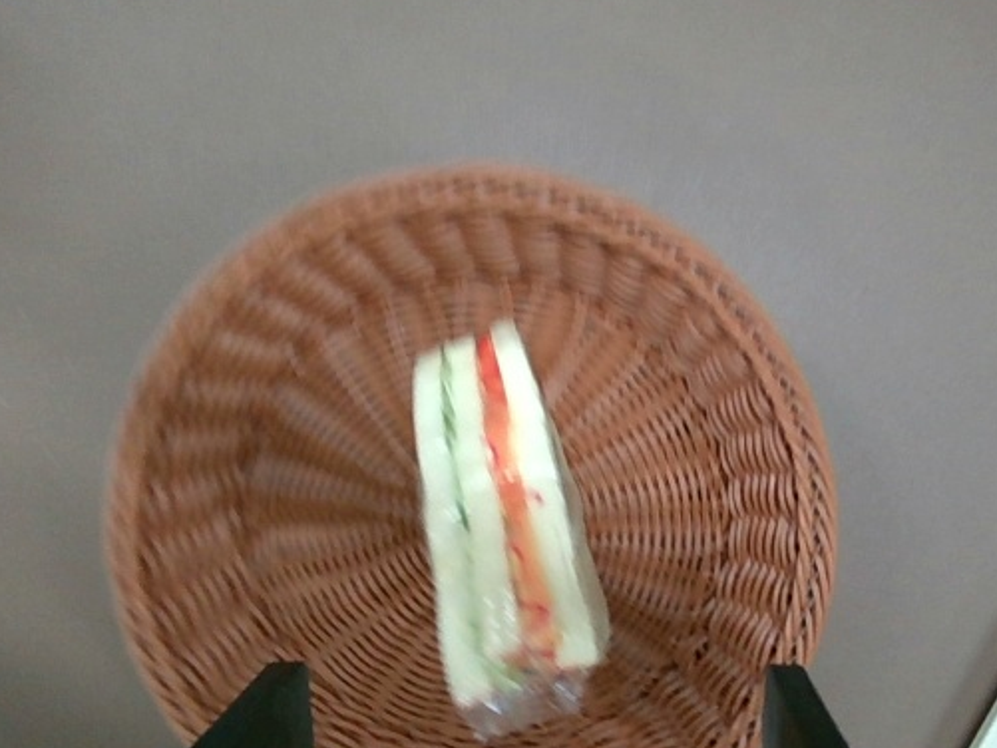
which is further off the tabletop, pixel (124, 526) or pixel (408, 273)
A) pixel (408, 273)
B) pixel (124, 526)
B)
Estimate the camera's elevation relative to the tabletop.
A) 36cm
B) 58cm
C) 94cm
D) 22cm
A)
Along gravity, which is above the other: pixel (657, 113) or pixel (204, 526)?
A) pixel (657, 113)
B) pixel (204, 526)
B)
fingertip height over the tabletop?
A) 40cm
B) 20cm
B)
